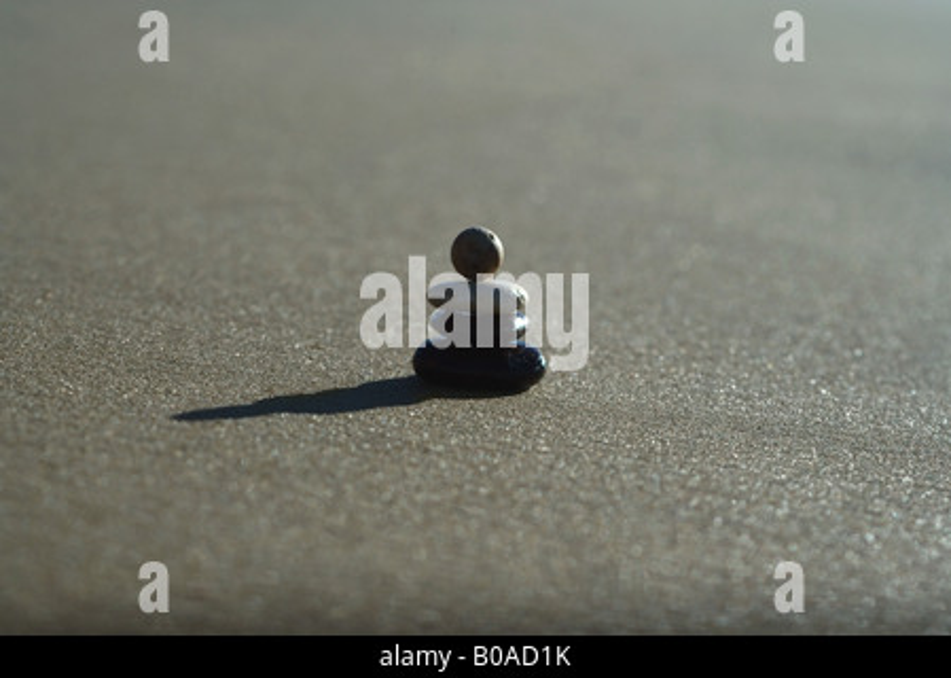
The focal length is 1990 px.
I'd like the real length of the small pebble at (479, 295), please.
About 4 centimetres
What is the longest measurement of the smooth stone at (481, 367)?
About 5 centimetres
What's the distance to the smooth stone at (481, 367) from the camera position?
About 80 centimetres
